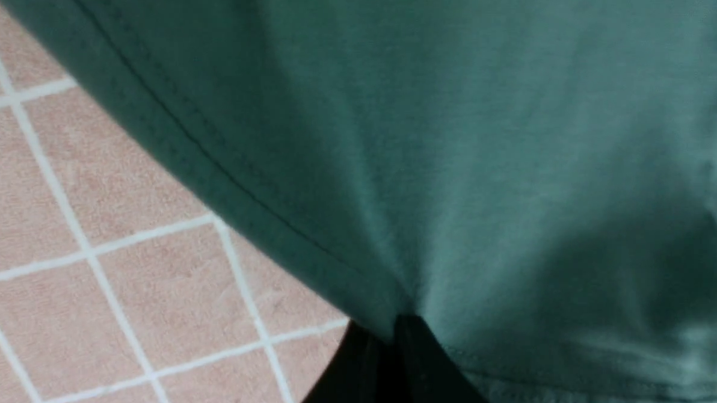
How much further from the camera does the surface at (203, 246) appear to be than the surface at (317, 388), in cm? Round it. 9
How much further from the camera does the surface at (234, 347) appear to be than the surface at (64, 154), in cm? Round it. 3
Does the gap between the lens and the surface at (110, 385) exceed 40 cm? No
